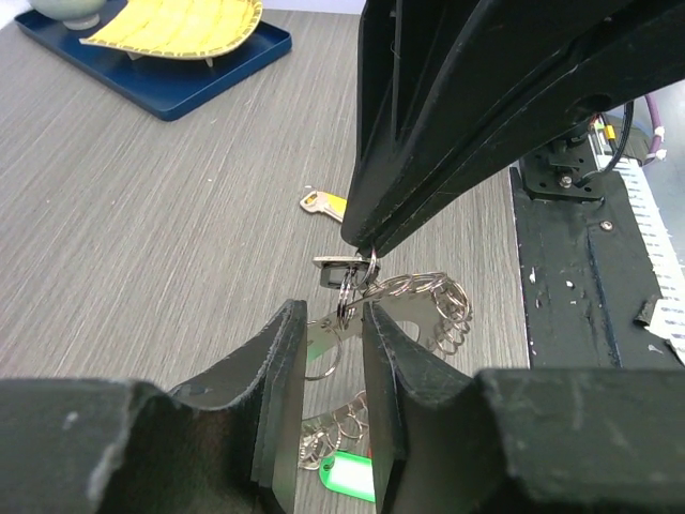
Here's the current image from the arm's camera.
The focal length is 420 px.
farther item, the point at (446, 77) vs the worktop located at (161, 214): the worktop located at (161, 214)
